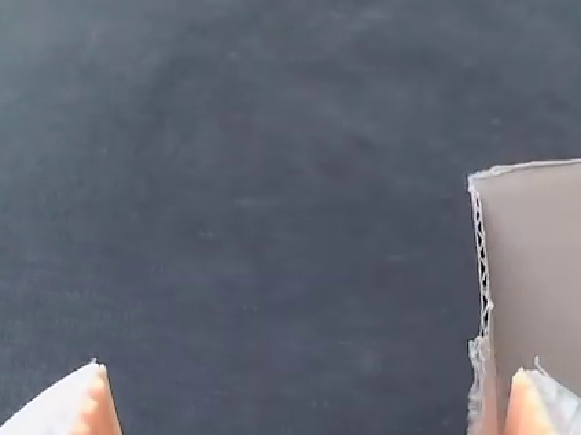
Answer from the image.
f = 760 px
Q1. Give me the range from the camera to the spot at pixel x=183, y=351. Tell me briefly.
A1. It's about 32.5cm away.

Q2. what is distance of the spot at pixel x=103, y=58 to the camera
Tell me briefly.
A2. Depth: 47.8cm.

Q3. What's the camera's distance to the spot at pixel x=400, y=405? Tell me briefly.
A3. Estimated at 31.9cm.

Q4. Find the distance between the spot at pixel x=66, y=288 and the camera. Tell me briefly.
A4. Somewhere near 34.0cm.

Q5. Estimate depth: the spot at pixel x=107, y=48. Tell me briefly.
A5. Close to 48.7cm.

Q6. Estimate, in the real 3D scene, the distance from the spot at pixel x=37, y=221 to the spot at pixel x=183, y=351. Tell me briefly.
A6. ~10.9cm

